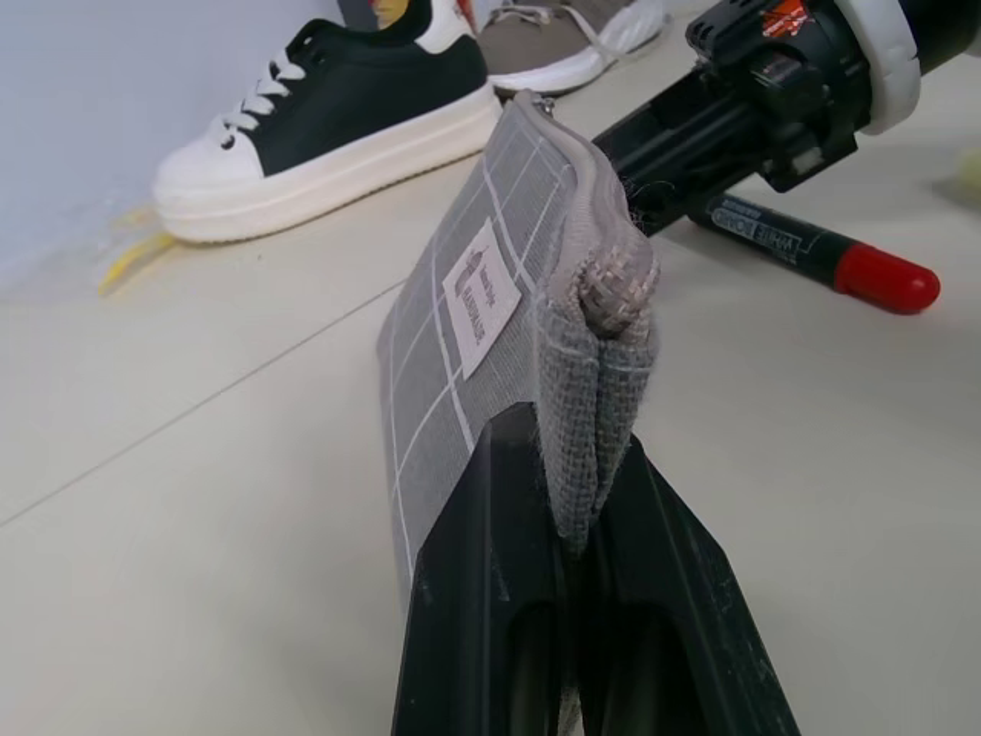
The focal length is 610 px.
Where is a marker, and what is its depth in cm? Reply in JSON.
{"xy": [813, 255], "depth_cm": 23.2}
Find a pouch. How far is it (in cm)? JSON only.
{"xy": [474, 308], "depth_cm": 14.4}
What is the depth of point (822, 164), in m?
0.204
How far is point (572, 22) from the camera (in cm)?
50.5
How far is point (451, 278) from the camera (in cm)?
16.4
